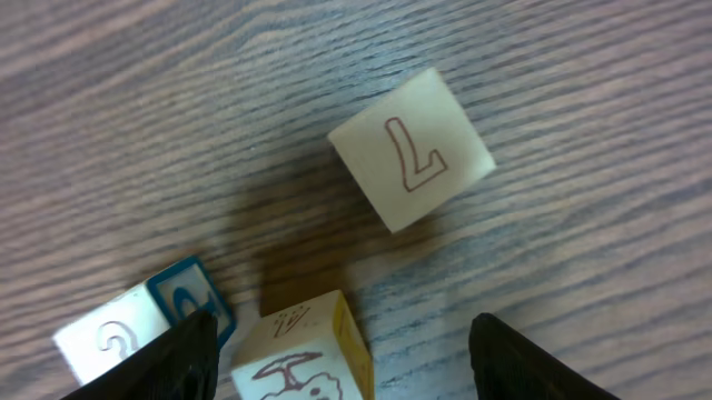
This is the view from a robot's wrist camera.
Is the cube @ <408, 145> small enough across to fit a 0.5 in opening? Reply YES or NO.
NO
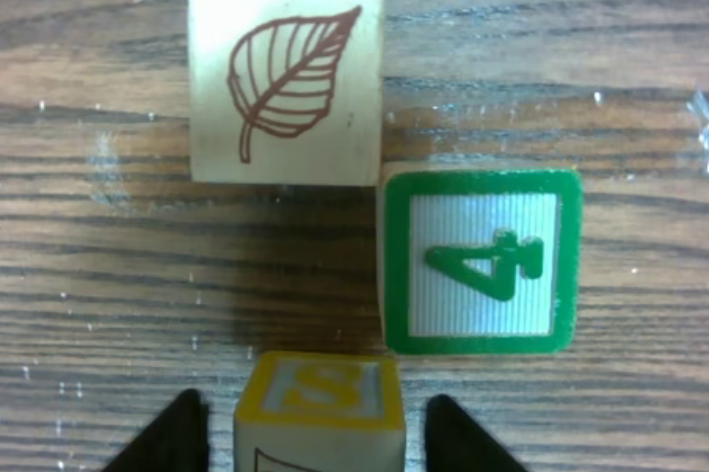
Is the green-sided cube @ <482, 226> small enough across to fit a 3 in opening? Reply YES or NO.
YES
